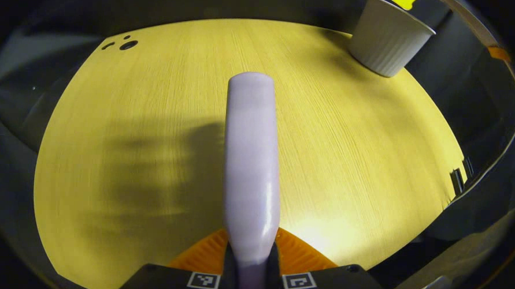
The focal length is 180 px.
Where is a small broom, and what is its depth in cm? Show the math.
Location: (252, 164)
Edge pixels: (224, 210), (280, 210)
Apparent size = 280 - 224 = 56 px
Actual size ≈ 3.4 cm
Depth = focal length · actual size / apparent size = 180 · 3.4 / 56 = 10.9 cm
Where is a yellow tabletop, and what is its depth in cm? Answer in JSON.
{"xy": [122, 123], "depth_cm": 24.6}
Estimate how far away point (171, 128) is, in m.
0.251
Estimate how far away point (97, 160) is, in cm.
21.2
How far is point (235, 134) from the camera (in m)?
0.119
